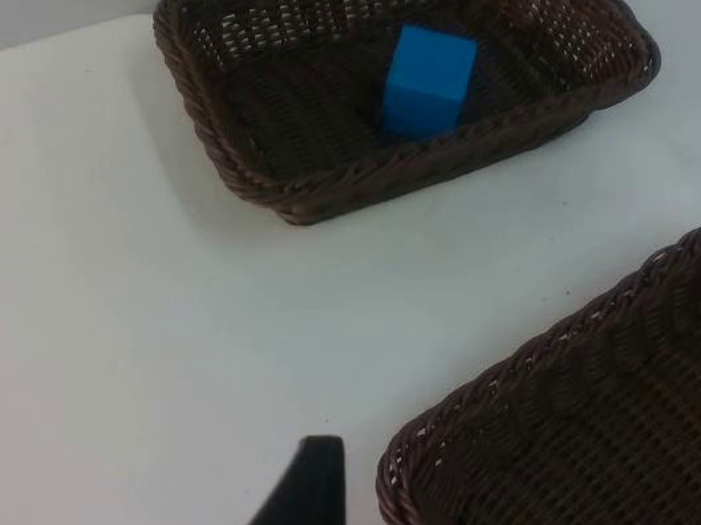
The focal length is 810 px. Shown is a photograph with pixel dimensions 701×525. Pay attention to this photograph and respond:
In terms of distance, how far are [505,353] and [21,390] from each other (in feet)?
0.905

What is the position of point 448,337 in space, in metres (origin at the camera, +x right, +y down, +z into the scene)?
(0.058, 0.045, 0.484)

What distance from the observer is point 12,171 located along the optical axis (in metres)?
0.545

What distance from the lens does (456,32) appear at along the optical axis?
23.84 inches

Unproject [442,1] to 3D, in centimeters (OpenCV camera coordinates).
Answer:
(7.0, -19.6, 61.6)

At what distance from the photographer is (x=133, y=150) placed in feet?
1.829

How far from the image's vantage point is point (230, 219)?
20.80 inches

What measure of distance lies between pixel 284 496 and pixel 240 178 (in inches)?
14.76

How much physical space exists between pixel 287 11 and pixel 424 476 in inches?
13.40

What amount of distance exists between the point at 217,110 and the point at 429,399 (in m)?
0.211

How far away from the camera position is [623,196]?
1.786 ft

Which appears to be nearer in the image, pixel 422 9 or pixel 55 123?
pixel 55 123

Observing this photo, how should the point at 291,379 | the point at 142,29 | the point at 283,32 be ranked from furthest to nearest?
the point at 142,29, the point at 283,32, the point at 291,379

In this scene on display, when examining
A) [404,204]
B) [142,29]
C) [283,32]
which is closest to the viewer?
[404,204]

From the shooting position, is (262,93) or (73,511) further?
(262,93)

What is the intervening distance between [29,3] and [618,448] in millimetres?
487

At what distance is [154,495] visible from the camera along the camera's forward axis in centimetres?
43.1

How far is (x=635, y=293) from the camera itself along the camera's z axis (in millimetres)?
431

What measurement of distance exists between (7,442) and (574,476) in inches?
11.94

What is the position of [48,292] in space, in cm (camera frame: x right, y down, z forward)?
(-18.1, 1.8, 49.6)

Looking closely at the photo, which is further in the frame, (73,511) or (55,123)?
(55,123)

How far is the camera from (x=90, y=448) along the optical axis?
44.4cm

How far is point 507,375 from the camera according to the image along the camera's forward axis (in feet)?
1.323
